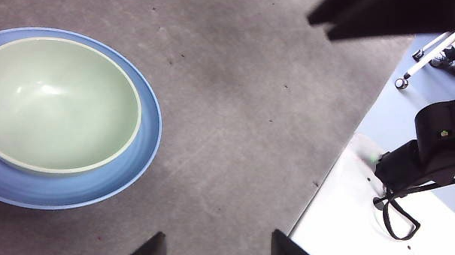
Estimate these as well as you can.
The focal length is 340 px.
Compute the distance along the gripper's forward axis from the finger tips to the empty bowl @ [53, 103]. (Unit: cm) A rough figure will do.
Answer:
about 23 centimetres
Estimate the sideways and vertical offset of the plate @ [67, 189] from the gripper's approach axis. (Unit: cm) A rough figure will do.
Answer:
left 12 centimetres, down 5 centimetres
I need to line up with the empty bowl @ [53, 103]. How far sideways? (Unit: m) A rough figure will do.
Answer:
left 0.16 metres
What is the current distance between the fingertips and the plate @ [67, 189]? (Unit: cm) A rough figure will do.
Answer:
about 20 centimetres
